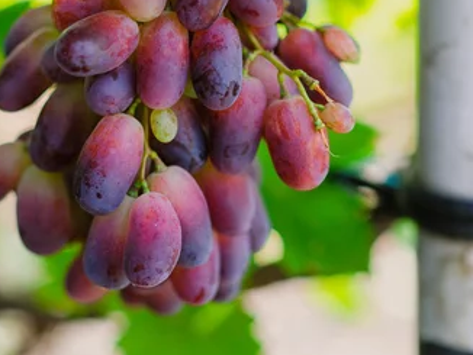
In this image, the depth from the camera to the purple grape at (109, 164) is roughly 41.1 cm.
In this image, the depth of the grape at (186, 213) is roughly 43.0 cm.
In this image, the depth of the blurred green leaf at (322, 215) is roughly 61.6 cm.
